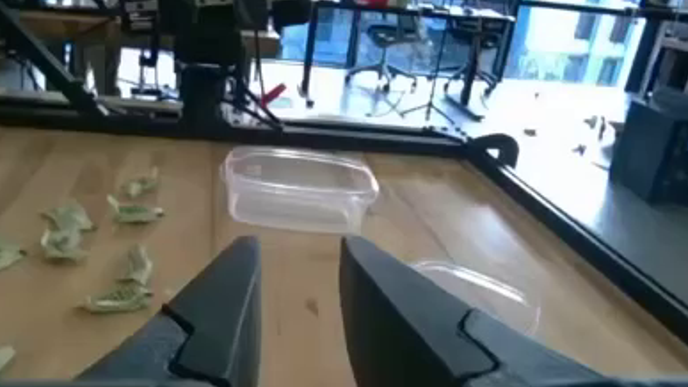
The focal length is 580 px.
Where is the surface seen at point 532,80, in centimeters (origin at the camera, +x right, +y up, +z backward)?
(147.8, 91.0, -485.5)

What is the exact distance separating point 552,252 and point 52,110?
605mm

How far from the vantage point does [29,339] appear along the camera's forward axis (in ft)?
1.08

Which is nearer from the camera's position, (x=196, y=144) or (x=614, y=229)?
(x=196, y=144)

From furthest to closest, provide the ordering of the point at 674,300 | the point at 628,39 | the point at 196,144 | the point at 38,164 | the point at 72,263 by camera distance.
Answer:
the point at 628,39 → the point at 196,144 → the point at 38,164 → the point at 674,300 → the point at 72,263

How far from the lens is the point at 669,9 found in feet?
13.59

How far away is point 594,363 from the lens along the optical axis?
421mm

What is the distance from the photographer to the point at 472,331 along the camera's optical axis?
75 millimetres

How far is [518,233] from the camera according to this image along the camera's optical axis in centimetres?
62.2

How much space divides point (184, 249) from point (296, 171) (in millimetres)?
195

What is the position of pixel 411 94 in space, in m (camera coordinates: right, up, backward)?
(0.490, 0.750, -4.472)

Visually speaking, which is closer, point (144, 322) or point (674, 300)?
point (144, 322)

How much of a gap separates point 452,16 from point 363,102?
3.151ft

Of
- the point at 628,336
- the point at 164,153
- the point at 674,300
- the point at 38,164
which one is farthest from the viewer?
the point at 164,153

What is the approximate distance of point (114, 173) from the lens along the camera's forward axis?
59.4 centimetres

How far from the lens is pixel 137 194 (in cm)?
55.5

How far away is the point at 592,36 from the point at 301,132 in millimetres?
4649

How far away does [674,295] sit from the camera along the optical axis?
50.6cm

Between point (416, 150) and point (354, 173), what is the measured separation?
20.3 centimetres

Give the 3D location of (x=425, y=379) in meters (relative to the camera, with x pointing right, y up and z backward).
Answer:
(0.010, -0.023, -0.073)

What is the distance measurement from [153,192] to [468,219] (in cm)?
32.9

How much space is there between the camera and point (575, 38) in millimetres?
4802

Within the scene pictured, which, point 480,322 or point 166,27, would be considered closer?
point 480,322
